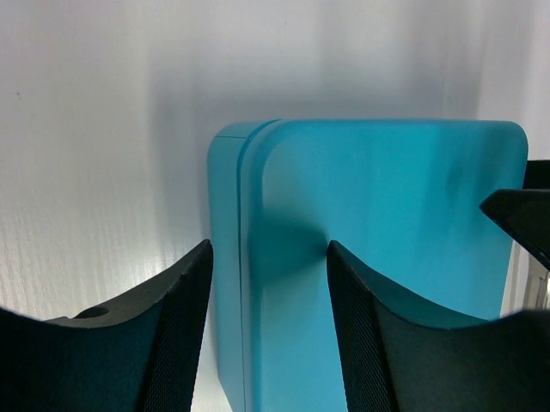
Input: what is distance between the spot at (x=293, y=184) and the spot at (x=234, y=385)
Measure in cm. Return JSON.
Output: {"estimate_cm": 11.4}
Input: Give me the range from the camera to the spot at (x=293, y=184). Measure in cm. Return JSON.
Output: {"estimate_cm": 13.2}
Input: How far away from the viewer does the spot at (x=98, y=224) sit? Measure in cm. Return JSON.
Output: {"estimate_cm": 16.9}
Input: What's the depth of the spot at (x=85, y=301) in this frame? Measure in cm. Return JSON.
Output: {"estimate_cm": 17.4}
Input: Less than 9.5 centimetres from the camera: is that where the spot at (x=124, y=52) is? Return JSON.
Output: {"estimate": false}
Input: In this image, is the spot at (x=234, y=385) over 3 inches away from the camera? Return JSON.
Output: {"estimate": true}
